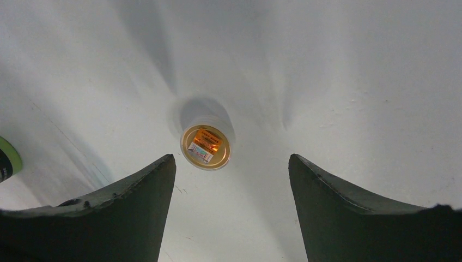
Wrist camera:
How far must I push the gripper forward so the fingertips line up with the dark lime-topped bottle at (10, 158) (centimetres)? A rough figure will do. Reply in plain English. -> Around 5 centimetres to go.
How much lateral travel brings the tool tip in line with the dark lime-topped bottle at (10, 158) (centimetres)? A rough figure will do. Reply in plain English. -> 22 centimetres to the left or so.
